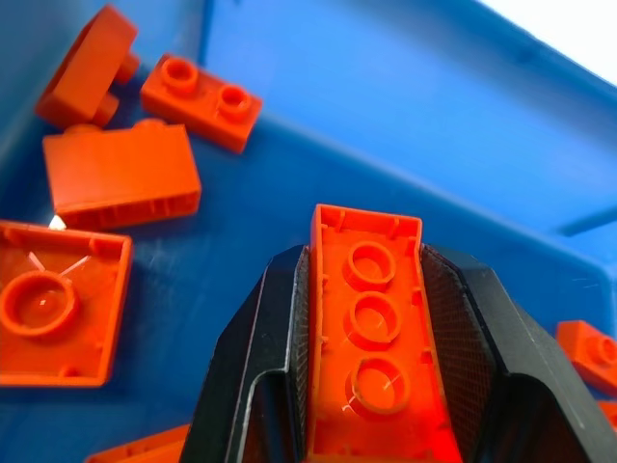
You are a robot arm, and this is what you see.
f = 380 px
[request] Work out how far the long orange brick seen at (371, 328) is from the camera's viewpoint. (in inches) Number only.
[reply] 3.3
[request] Estimate how far from the lens the spot at pixel (50, 291) is. (in inches) Number only.
[reply] 3.3
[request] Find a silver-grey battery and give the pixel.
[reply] not in this picture
[request] Which is nearest the camera out of the spot at pixel (112, 231) and the spot at pixel (443, 362)?
[reply] spot at pixel (443, 362)
